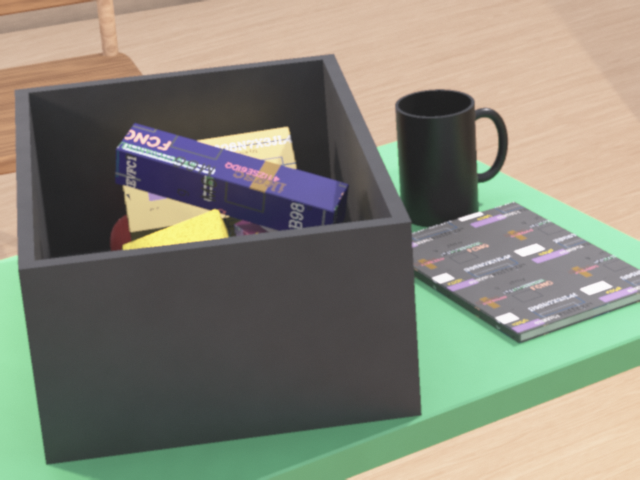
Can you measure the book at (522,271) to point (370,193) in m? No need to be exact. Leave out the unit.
0.2
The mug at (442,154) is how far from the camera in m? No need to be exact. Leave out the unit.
1.9
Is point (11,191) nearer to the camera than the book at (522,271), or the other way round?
book at (522,271)
